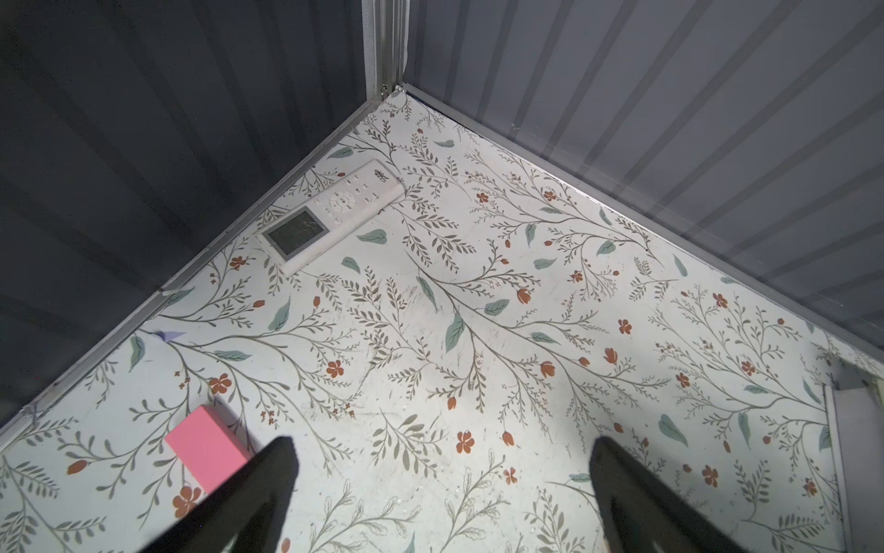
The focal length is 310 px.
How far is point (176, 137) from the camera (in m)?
0.269
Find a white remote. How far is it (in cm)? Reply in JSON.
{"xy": [336, 212], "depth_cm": 32.1}
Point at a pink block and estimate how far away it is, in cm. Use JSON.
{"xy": [200, 440], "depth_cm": 22.4}
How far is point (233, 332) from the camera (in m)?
0.272
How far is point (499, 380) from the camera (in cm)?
29.3
